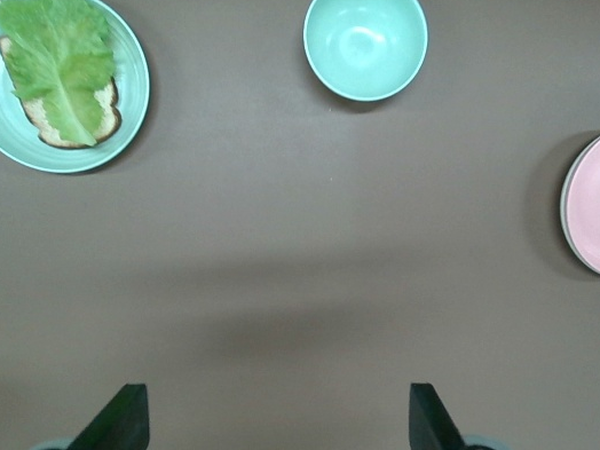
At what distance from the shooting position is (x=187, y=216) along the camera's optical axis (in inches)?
21.15

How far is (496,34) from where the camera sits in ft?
1.741

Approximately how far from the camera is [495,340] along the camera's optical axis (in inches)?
22.62

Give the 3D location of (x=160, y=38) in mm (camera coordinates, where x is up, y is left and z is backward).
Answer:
(215, 160, -513)

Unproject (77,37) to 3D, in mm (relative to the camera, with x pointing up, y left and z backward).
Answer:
(202, 239, -478)

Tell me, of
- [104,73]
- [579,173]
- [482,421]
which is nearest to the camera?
[104,73]

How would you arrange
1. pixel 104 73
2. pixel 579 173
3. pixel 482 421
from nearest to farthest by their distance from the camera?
1. pixel 104 73
2. pixel 579 173
3. pixel 482 421

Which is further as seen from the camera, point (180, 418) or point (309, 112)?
point (180, 418)

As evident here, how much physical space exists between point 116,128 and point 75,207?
4.25 inches

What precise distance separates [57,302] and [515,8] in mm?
660

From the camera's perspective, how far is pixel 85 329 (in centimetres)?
54.6

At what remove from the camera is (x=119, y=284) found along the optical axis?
542 millimetres

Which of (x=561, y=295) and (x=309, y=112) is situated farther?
(x=561, y=295)

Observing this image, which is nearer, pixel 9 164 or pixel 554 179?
pixel 9 164

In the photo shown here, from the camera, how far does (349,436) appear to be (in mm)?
579

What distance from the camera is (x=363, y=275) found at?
1.822 ft

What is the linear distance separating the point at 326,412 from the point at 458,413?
0.177 metres

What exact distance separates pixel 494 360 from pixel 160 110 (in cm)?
52.6

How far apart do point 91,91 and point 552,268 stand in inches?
23.65

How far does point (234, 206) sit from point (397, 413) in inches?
13.54

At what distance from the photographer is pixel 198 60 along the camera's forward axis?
0.517 m

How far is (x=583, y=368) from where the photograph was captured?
0.585 metres

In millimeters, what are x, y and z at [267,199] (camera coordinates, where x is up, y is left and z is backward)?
(31, 39, -539)
